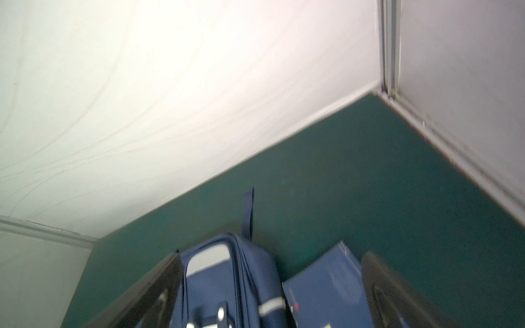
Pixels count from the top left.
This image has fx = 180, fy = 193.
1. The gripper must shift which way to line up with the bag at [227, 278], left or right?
To bring the tool in line with the bag at [227, 278], nudge it left.
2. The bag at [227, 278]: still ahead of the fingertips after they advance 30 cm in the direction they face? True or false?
False.
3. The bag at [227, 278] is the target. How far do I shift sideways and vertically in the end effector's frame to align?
In the end effector's frame, pointing the fingers straight at the bag at [227, 278] calls for a shift of 7.2 cm left and 23.7 cm down.
